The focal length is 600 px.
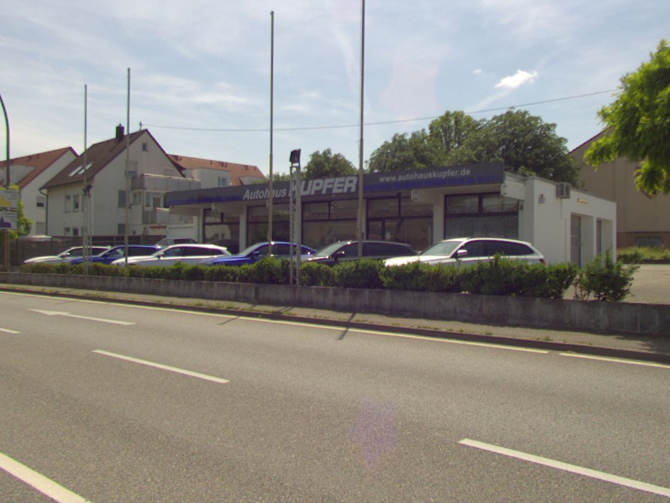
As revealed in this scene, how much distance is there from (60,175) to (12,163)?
27164 millimetres

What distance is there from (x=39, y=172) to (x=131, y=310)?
60802 millimetres

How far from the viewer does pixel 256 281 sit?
1482cm

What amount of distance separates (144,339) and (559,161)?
41938 millimetres

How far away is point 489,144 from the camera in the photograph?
46524 mm

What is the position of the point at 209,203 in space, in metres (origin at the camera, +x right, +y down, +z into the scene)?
(-6.46, -2.44, 30.70)

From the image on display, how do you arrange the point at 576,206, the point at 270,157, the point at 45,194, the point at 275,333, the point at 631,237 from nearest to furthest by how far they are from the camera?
the point at 275,333 < the point at 270,157 < the point at 576,206 < the point at 631,237 < the point at 45,194

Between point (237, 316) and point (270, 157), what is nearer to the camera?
point (237, 316)

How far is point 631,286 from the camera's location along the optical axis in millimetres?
9134

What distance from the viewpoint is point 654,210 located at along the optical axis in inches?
1969

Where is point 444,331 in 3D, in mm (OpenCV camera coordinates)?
(1701, 1204, 9344)

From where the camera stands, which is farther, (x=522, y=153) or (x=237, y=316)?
(x=522, y=153)

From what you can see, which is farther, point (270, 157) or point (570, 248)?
point (570, 248)

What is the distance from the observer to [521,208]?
2296 cm

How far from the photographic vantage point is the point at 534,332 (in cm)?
900

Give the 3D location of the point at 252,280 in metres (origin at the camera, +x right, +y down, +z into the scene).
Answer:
(-2.04, 0.68, 14.82)

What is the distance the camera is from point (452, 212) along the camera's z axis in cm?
2524

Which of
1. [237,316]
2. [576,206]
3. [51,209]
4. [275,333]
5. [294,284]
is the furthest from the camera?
[51,209]

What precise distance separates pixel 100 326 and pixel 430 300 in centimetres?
627

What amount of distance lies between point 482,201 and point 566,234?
4227 mm

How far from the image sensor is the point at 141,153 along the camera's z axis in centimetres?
5250

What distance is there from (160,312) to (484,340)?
26.7 ft

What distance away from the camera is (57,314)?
1364 cm
